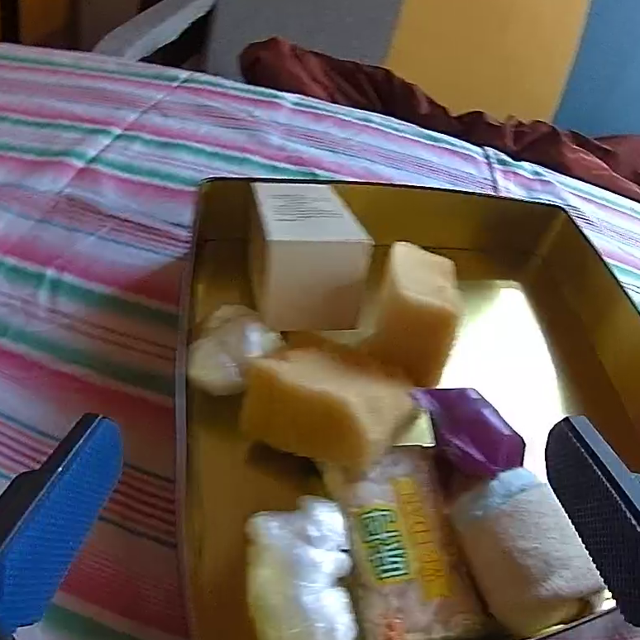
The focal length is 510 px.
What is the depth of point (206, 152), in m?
0.421
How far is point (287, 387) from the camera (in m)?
0.208
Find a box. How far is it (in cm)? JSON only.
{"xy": [310, 250], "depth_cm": 24.1}
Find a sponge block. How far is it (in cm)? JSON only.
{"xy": [315, 403], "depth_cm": 20.3}
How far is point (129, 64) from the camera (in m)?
0.534
